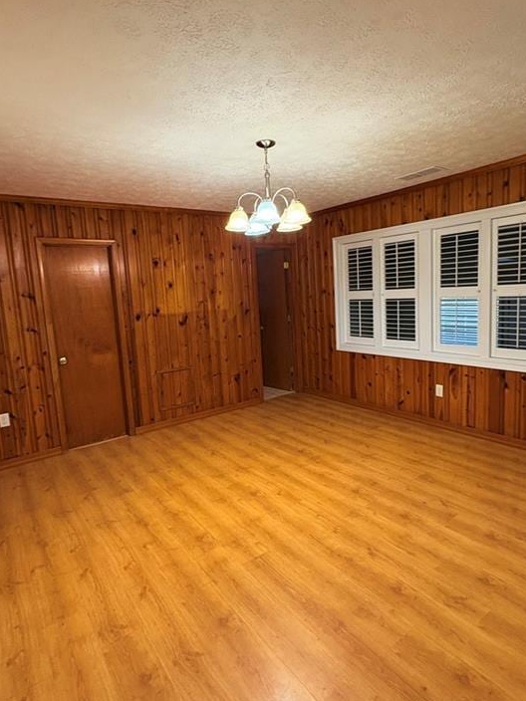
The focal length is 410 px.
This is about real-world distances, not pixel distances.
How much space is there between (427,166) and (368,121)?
4.11 feet

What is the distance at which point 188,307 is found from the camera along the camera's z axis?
4.88 m

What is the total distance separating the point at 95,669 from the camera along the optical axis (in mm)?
1739

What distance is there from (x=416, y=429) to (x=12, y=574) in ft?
11.7

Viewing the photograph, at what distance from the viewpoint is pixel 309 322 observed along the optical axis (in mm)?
5737

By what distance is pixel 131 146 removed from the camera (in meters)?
2.64

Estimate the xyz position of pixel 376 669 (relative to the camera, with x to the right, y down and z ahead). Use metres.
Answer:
(0.45, 1.27, 1.67)

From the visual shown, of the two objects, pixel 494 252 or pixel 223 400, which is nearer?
pixel 494 252

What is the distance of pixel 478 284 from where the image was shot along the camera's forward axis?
3.72 metres

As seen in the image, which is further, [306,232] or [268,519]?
[306,232]

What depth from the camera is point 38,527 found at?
2.85 m

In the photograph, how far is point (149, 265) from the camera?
4580 mm

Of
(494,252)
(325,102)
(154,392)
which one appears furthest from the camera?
(154,392)

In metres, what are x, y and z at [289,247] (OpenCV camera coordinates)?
(0.37, -1.45, 5.72)

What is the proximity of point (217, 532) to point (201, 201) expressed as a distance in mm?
3211

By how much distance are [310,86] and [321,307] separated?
3.67m

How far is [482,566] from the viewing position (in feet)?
7.25

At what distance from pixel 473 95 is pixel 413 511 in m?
2.51

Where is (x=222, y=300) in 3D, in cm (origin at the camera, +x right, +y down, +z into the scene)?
(-50, -64, 514)

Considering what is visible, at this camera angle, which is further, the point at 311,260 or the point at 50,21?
the point at 311,260

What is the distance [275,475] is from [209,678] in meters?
1.80

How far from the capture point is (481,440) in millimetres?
3876

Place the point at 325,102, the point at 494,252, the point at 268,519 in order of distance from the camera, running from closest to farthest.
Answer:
1. the point at 325,102
2. the point at 268,519
3. the point at 494,252
